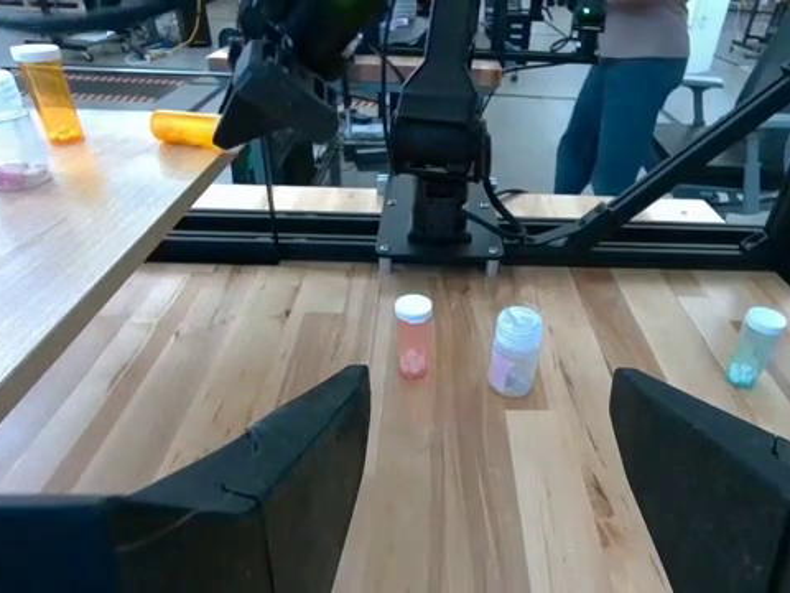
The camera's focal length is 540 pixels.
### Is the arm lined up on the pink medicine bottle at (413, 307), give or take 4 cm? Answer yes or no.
No

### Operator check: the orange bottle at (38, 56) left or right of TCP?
Left

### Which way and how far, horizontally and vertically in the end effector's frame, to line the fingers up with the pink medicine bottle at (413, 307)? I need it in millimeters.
39 mm to the left, 77 mm down

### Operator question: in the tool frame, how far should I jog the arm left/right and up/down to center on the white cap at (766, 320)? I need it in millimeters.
215 mm to the right, 88 mm down

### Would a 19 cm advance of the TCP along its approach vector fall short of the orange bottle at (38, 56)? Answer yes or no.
Yes

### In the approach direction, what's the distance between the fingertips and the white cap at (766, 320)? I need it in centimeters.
Approximately 25.8 cm

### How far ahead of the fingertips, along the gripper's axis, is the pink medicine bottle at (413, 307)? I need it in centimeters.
Approximately 25.5 cm

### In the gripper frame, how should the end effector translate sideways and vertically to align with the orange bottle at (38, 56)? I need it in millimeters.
283 mm to the left, 88 mm up

